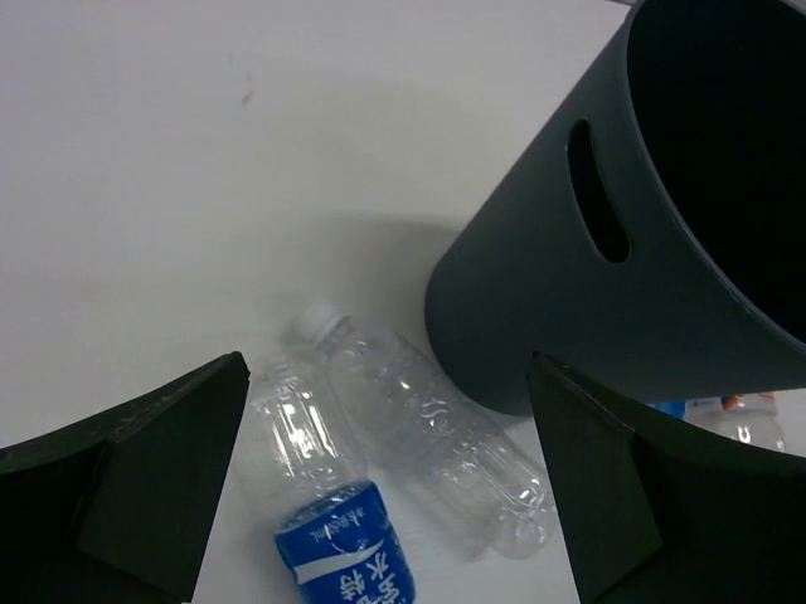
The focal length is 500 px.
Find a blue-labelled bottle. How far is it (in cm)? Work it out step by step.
Pixel: (300, 459)
Opposite edges: (264, 514), (365, 469)
Size in pixels = sqrt((365 - 264)^2 + (514 - 469)^2) = 111 px
Actual size ≈ 6.9 cm
Distance from the camera = focal length * actual size / size in pixels = 500 * 6.9 / 111 = 31.1 cm
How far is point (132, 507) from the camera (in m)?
0.089
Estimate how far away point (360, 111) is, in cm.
43.5
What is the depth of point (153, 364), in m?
0.312
